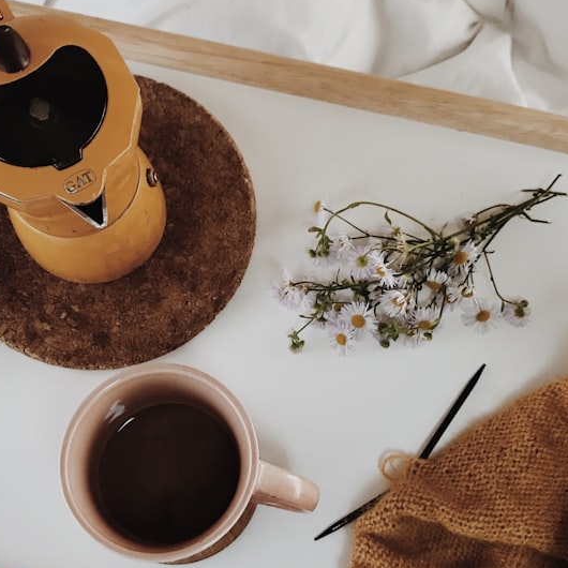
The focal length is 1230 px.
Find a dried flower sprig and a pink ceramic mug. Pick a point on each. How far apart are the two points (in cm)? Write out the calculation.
Dried flower sprig: at (403, 273), depth ≈ 70.0 cm
Pink ceramic mug: at (169, 465), depth ≈ 67.5 cm
Gap across the image ≈ 16.9 cm
Depth gap = 70.0 - 67.5 = 2.5 cm
Total distance = sqrt(gap across the image^2 + depth gap^2) = sqrt(16.9^2 + 2.5^2) = 17.1 cm
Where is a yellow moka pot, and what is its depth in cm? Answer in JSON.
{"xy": [53, 139], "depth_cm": 56.8}
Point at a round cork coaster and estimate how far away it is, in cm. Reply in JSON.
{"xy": [135, 296], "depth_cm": 70.3}
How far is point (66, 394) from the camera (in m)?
0.707
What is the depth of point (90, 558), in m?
0.698
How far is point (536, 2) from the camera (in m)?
0.844
